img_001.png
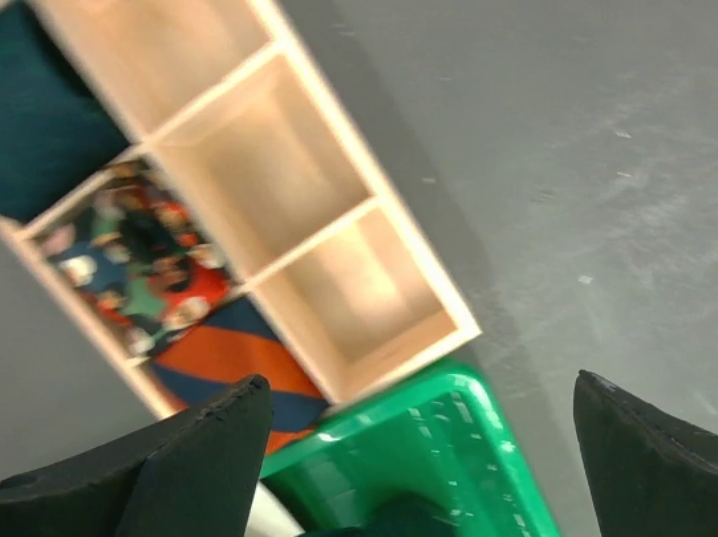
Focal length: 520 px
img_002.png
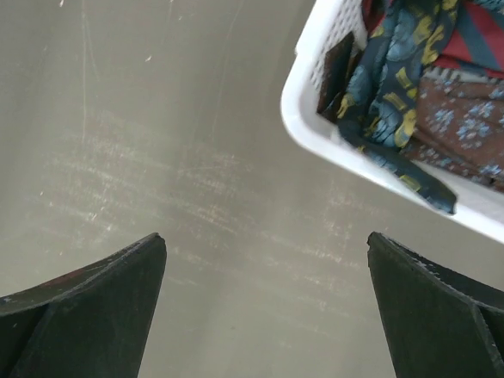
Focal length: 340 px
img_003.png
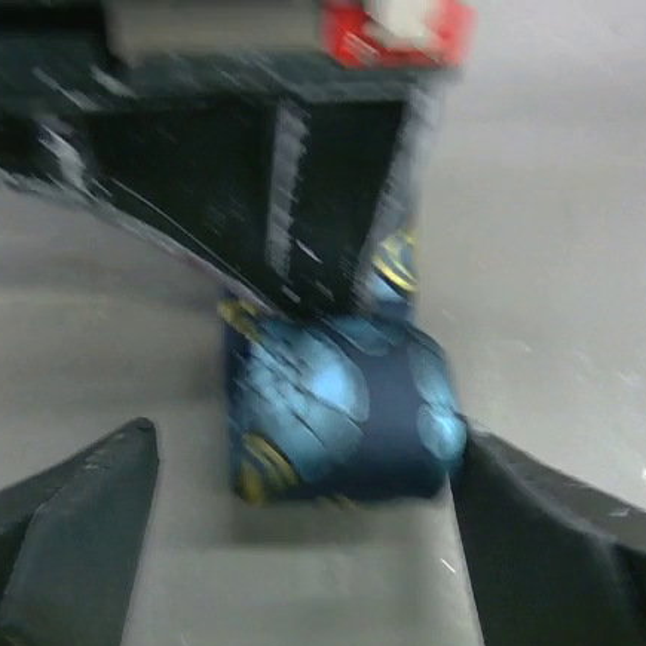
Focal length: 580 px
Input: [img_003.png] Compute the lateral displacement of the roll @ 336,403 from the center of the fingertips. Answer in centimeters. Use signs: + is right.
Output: +0.8
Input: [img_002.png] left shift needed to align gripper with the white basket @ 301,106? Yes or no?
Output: no
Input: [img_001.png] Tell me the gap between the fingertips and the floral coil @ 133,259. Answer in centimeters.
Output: 13.9
